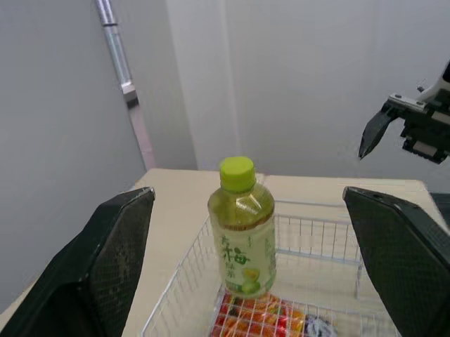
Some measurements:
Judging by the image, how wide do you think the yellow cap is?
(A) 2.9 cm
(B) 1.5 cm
A
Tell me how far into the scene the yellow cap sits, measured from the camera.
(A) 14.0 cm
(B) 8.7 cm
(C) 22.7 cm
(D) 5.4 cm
C
